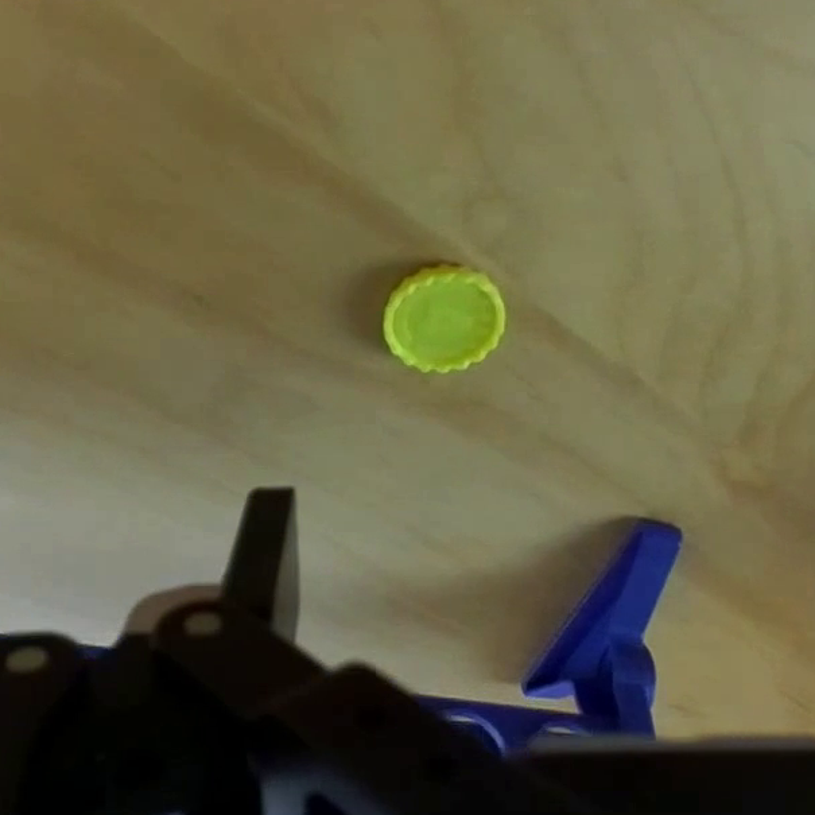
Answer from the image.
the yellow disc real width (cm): 3.3
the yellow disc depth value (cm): 25.9
